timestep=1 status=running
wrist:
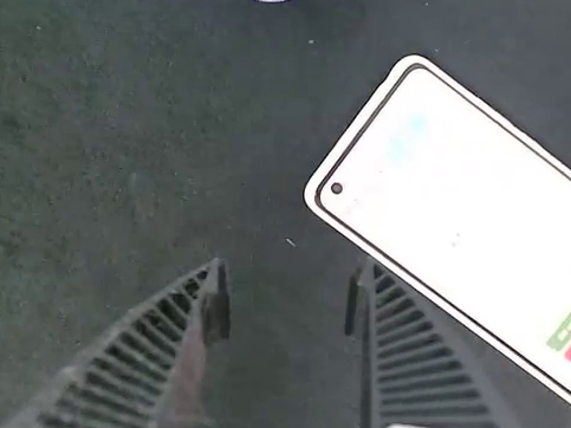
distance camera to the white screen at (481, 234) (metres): 0.230
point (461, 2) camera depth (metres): 0.226
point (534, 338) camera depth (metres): 0.233
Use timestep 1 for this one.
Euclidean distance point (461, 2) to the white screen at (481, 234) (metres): 0.098
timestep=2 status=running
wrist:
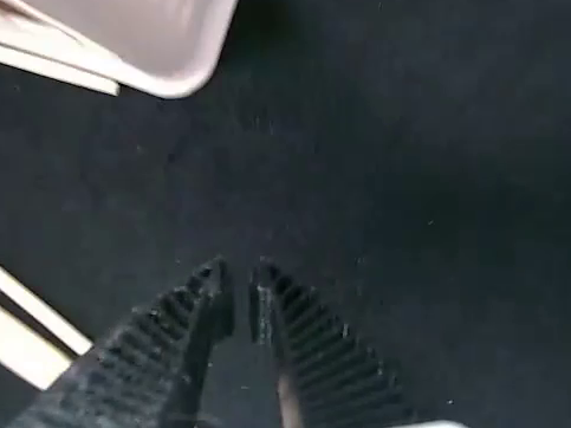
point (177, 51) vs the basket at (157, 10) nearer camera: basket at (157, 10)
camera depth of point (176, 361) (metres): 0.099
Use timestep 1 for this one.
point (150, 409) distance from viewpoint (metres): 0.088
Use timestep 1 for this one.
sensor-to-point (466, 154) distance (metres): 0.227
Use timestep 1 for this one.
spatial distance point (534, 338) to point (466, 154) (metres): 0.085
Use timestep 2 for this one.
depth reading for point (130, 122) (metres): 0.210
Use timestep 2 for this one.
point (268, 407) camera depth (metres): 0.210
